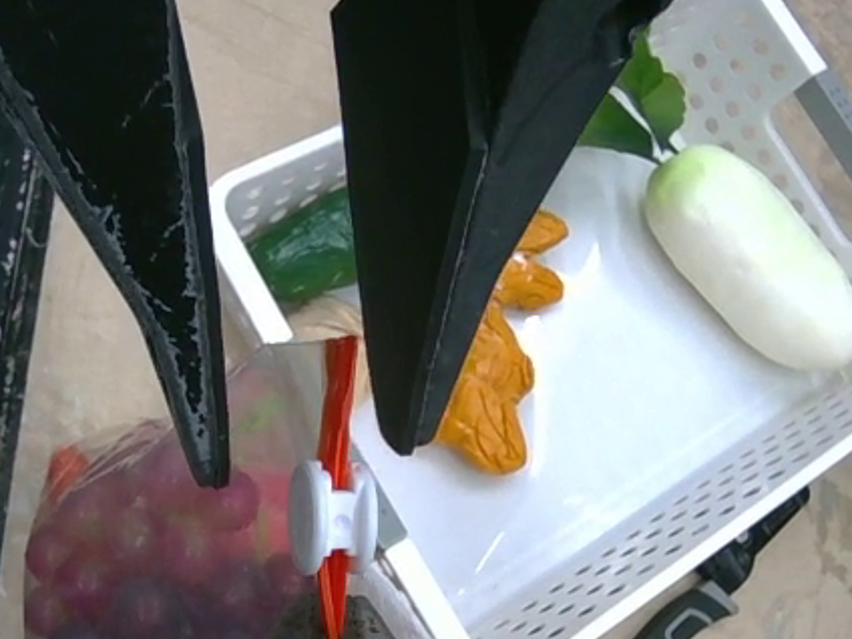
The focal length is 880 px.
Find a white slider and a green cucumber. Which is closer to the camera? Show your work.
White slider: at (334, 515), depth ≈ 12.3 cm
Green cucumber: at (304, 248), depth ≈ 36.1 cm
Comparison: 12.3 < 36.1
Answer: white slider
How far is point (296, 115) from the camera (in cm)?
42.2
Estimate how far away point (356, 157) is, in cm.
14.3
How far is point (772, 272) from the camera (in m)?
0.404
